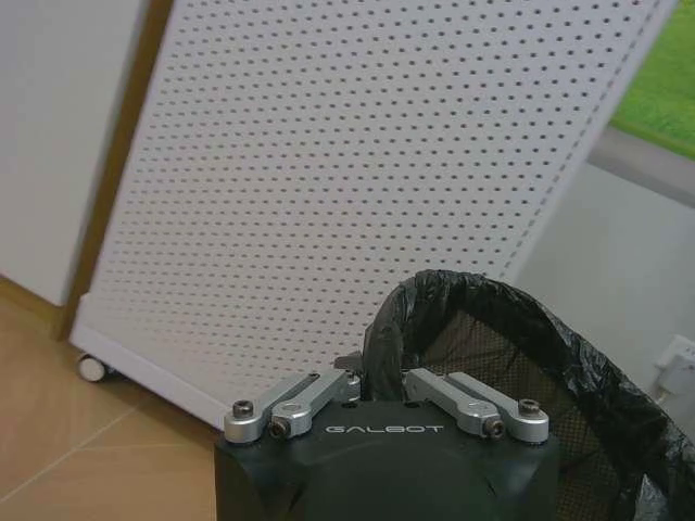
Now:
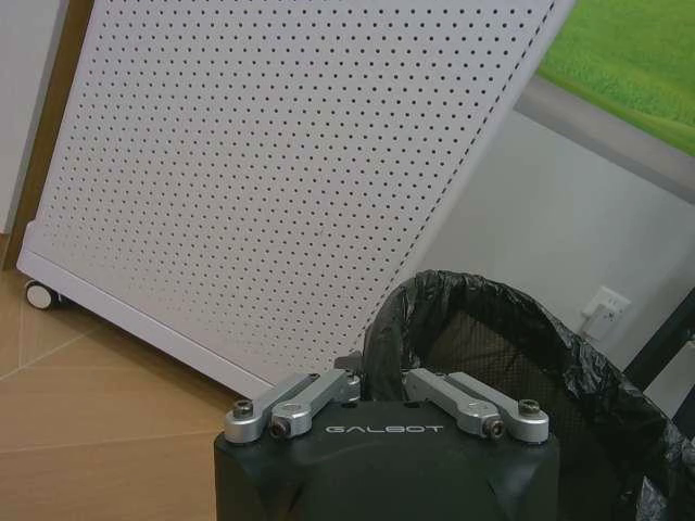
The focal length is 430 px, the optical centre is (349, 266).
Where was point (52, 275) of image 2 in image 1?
[102, 346]
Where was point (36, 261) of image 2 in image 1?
[88, 333]
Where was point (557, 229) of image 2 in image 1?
[620, 274]
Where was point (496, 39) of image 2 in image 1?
[565, 95]
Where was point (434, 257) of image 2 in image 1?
hidden
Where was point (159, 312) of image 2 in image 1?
[210, 385]
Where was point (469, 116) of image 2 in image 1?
[538, 176]
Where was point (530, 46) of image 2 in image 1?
[603, 100]
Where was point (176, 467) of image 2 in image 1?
out of view
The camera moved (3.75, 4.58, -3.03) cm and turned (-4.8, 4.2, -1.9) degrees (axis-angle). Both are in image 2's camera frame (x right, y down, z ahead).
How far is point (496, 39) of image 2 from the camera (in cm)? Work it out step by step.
Match in image 1: (565, 95)
Lens distortion: small
Corrected for the turn = (565, 95) rotated by (4.8, -4.2, 1.9) degrees = (540, 65)
Parallax in x = 540 - 496 = 44 px
Pixels from centre = 540 - 349 = 191 px
Depth = (focal length · move right - pixels from centre · move ahead) / parallax = (430 · 3.75 - 191 · (-3.03)) / 44 = (1612.5 - (-578.73)) / 44 = 2191.23 / 44 = 49.8 cm
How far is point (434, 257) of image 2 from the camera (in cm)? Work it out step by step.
Match in image 1: hidden, so can't triangulate
Depth ≈ 109.5 cm
